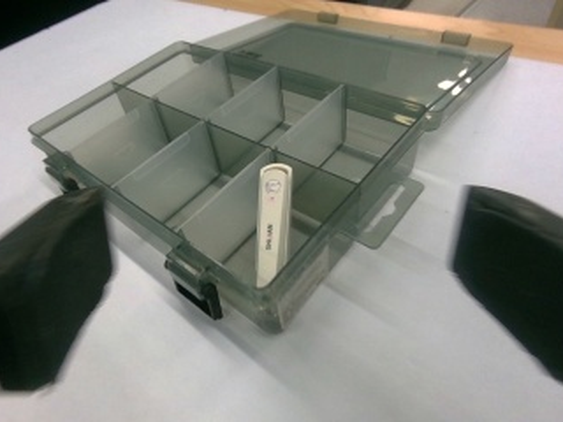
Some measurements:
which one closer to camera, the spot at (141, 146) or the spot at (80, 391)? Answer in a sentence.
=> For the spot at (141, 146) versus the spot at (80, 391), closer to the camera is the spot at (80, 391).
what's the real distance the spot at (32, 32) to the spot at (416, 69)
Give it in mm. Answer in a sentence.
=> In the real scene, the spot at (32, 32) and the spot at (416, 69) are separated by 550mm, point to point.
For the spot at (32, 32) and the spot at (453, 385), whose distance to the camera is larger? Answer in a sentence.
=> Of the spot at (32, 32) and the spot at (453, 385), the more distant from the viewpoint is the spot at (32, 32).
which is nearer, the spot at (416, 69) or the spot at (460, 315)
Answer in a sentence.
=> Comparing the spot at (416, 69) with the spot at (460, 315), the nearer to the camera is the spot at (460, 315).
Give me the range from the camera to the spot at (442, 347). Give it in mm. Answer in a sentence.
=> The spot at (442, 347) has a depth from the camera of 153mm.
